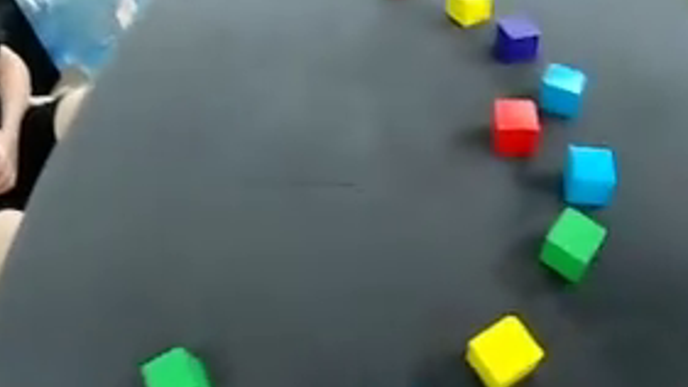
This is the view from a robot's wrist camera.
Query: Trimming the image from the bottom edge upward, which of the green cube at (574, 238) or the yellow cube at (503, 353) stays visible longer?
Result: The green cube
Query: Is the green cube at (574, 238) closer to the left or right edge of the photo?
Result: Right
